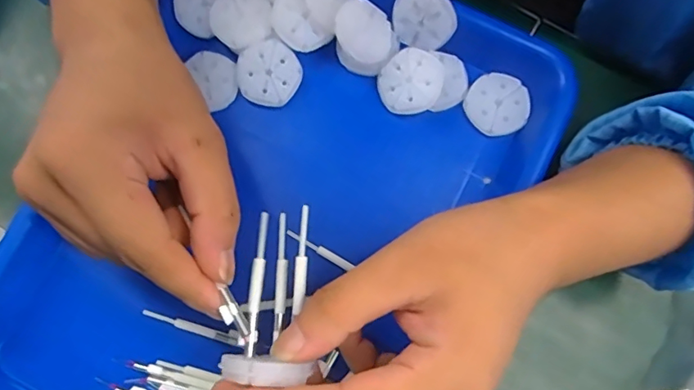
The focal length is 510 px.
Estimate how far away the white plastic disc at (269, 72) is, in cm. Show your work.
Endpoints: (271, 36), (270, 107)
Actual size ≈ 4.3 cm
Size in pixels = √((271 - 270)² + (107 - 36)²) = 71 px
Depth = focal length · actual size / size in pixels = 510 · 4.3 / 71 = 30.9 cm
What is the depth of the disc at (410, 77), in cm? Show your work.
Endpoints: (377, 80), (445, 80)
Actual size ≈ 4.1 cm
Size in pixels = 445 - 377 = 68 px
Depth = focal length · actual size / size in pixels = 510 · 4.1 / 68 = 30.8 cm
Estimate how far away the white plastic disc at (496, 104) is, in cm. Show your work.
Endpoints: (462, 104), (531, 104)
Actual size ≈ 4.2 cm
Size in pixels = 531 - 462 = 69 px
Depth = focal length · actual size / size in pixels = 510 · 4.2 / 69 = 31.0 cm
